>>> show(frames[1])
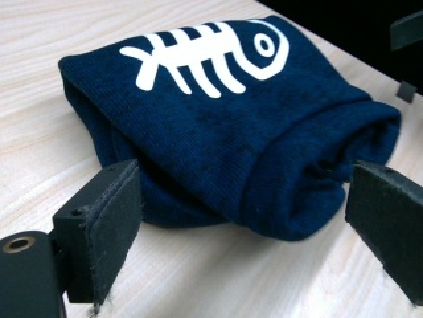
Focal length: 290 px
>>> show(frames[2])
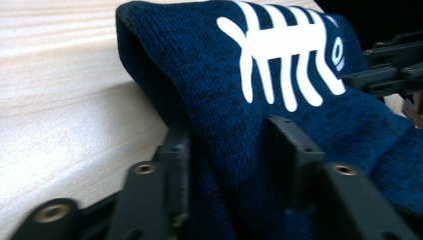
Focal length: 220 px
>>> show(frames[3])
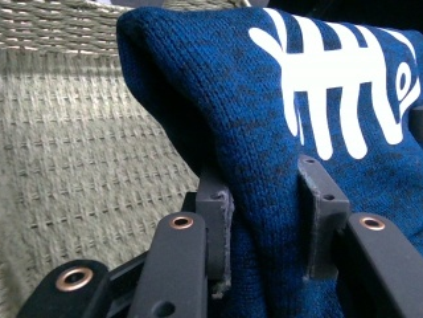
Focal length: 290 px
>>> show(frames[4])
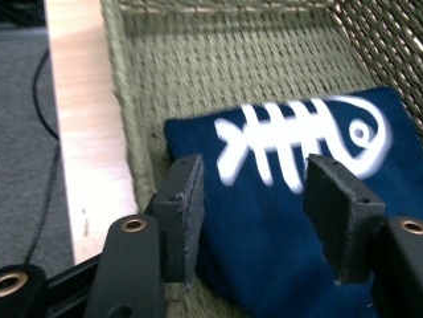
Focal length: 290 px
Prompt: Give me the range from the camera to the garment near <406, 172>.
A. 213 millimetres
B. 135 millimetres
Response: A

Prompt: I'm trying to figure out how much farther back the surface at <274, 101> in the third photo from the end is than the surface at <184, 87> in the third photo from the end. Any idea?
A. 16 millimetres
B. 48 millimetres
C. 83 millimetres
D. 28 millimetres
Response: D

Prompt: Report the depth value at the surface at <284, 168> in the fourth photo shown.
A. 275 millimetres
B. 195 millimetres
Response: B

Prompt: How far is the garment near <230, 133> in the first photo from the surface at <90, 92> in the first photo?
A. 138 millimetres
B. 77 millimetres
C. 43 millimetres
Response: B

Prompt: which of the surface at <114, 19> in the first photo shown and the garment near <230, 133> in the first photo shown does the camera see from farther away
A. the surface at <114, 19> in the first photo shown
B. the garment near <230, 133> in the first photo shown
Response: A

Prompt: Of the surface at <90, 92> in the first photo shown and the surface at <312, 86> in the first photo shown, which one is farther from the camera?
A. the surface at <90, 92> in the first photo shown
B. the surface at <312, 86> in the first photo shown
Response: B

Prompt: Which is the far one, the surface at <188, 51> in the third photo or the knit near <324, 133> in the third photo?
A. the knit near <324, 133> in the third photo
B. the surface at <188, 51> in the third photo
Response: A

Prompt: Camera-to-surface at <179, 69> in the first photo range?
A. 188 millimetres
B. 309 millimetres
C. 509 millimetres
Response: A

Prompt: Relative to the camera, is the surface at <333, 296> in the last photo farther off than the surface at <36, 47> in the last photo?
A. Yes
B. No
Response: B

